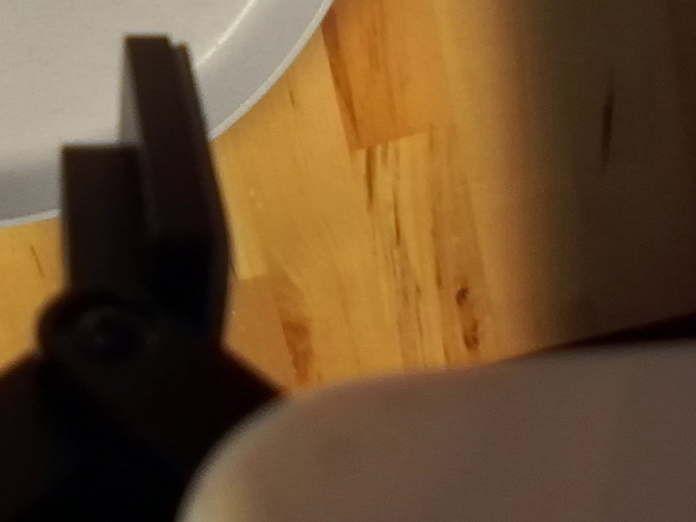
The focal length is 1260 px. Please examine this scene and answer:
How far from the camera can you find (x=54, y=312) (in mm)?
105

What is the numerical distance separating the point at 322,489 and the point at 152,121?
0.187 feet

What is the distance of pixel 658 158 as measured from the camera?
45.2cm

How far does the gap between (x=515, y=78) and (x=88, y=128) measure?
0.136 m

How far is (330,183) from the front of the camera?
430mm

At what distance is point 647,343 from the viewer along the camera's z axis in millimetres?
488

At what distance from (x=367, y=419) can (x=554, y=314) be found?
1.320 ft

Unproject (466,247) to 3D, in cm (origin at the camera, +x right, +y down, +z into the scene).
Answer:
(3.8, -0.5, 45.4)

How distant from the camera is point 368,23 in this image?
403mm

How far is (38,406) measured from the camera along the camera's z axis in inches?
4.02

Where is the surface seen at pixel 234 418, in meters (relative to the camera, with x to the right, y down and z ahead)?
(-0.008, 0.012, 0.096)

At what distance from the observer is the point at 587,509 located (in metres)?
0.077

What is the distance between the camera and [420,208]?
44.2cm

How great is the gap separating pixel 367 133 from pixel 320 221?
0.114 ft

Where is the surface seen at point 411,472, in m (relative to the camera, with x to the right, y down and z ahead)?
(0.003, 0.012, 0.077)

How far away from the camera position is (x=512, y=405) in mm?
82
